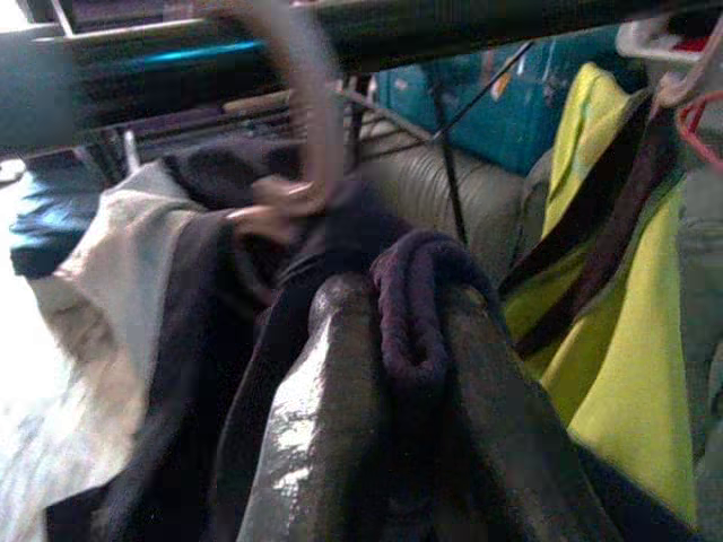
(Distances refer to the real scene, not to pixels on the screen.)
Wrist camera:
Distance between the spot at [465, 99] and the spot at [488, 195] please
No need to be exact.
21 cm
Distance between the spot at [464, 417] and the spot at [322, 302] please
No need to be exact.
3 cm
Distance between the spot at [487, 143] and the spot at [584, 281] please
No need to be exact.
68 cm
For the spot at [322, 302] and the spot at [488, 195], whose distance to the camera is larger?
The spot at [488, 195]
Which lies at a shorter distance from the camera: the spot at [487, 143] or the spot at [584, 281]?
The spot at [584, 281]
